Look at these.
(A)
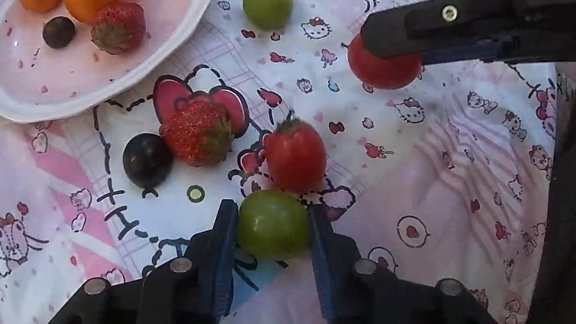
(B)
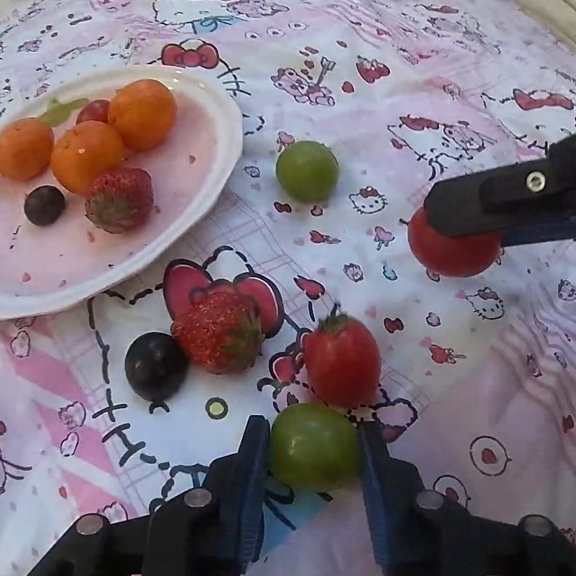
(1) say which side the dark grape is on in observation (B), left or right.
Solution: Left.
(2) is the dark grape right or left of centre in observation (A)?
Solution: Left.
